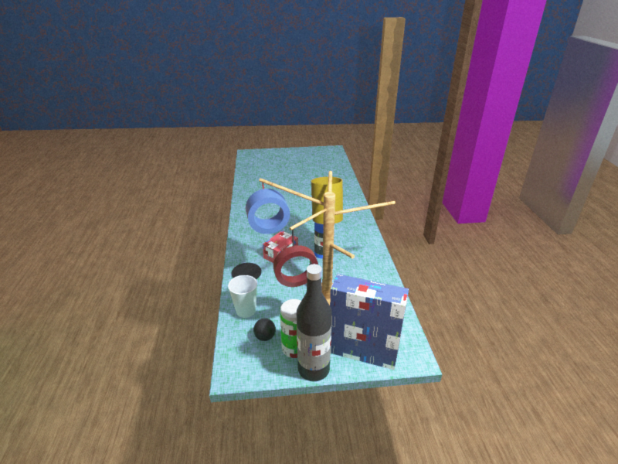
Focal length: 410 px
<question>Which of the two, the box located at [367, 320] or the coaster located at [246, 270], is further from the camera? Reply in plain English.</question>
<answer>Looks like the coaster.</answer>
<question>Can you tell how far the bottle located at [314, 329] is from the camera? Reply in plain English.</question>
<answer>That's 86.0 cm.</answer>
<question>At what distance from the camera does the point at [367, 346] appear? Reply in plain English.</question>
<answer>Approximately 96.6 cm.</answer>
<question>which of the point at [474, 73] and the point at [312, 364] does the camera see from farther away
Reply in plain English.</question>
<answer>the point at [474, 73]</answer>
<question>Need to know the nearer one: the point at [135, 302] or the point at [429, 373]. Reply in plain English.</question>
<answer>The point at [429, 373] is closer to the camera.</answer>
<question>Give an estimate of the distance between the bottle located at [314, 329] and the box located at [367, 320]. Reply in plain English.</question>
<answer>Straight line: 13.5 cm.</answer>
